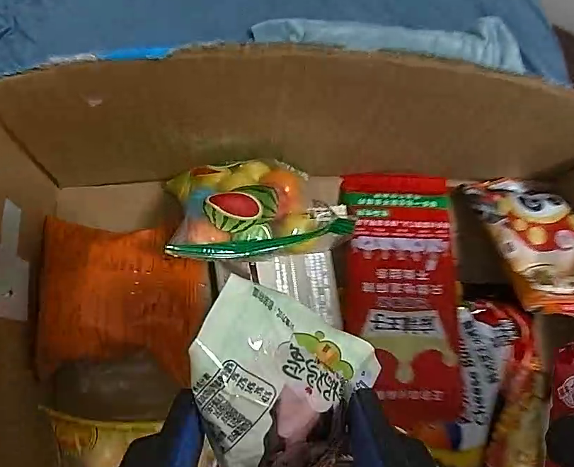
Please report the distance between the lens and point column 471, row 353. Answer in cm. 19.8 cm
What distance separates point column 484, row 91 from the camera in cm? 16.3 cm
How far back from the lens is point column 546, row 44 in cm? 81.5 cm
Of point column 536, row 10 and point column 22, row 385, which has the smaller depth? point column 22, row 385
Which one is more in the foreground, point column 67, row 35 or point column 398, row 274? point column 398, row 274
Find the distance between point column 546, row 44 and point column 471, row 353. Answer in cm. 94.4 cm
